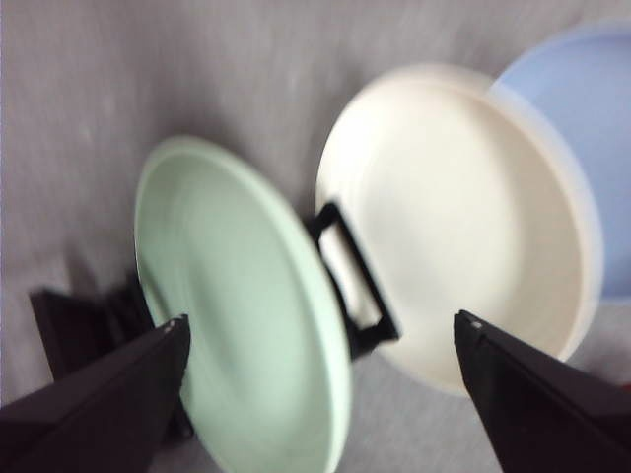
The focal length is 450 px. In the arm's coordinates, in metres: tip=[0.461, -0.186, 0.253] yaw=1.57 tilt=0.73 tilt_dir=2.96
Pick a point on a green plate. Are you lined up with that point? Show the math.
Green plate: pixel (227, 255)
Going straight down, the gripper lands at: (292, 357)
Gap right in the image ≈ -0.036 m
Gap up in the image ≈ 0.056 m
Image right, in the arm's axes = (cos(yaw), sin(yaw)) = (cos(1.57), sin(1.57)) = (0.001, 1.000)
Image up, in the arm's axes = (-sin(yaw), cos(yaw)) = (-1.000, 0.001)
Move = gap right × image right + gap up × image up = -0.036 × (0.001, 1.000) + 0.056 × (-1.000, 0.001) = (-0.056, -0.036) m
New position = tip + move = (0.461, -0.186) + (-0.056, -0.036) = (0.405, -0.222) m
Length of the move = √((-0.056)² + (-0.036)²) = 0.067 m
Lined up (within 0.02 m)? 0.067 ≥ 0.02, so no
